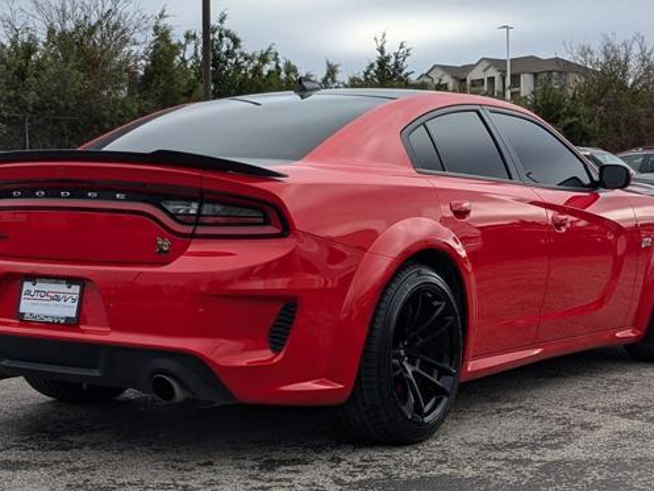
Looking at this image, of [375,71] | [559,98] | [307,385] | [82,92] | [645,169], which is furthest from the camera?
[559,98]

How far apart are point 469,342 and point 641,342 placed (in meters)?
1.96

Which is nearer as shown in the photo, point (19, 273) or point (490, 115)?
point (19, 273)

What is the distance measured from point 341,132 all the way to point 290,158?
33cm

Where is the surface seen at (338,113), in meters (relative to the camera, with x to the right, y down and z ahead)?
(0.05, -0.55, 4.87)

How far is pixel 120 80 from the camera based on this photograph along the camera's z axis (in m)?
29.2

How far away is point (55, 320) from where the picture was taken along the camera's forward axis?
415 centimetres

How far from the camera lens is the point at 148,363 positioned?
398 cm

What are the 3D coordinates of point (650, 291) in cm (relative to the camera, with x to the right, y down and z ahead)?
(176, 25, 636)

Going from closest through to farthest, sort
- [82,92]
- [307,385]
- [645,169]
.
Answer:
[307,385] → [645,169] → [82,92]

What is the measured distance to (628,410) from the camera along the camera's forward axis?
528 centimetres

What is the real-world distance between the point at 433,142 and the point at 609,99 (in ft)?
157

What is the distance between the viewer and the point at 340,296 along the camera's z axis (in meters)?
4.11

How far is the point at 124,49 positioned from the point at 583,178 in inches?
1087

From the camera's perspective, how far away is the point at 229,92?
1266 inches

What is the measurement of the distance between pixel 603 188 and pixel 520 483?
8.34ft

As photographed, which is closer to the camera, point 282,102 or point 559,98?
point 282,102

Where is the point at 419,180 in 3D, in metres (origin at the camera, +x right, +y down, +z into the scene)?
(0.37, -0.26, 4.69)

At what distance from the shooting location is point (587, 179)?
6120 mm

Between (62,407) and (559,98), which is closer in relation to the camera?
(62,407)

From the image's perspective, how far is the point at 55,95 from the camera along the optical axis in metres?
27.2

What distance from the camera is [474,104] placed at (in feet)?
17.8

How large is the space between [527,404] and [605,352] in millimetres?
1778
